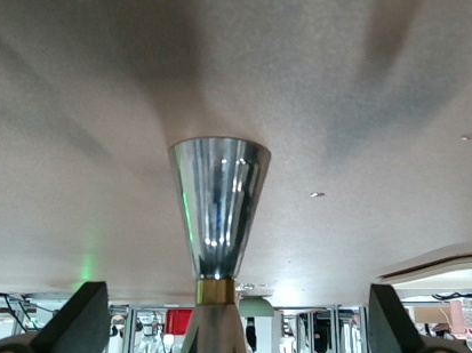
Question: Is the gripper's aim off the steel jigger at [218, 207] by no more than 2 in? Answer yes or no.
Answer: yes

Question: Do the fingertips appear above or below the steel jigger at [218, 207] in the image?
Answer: below

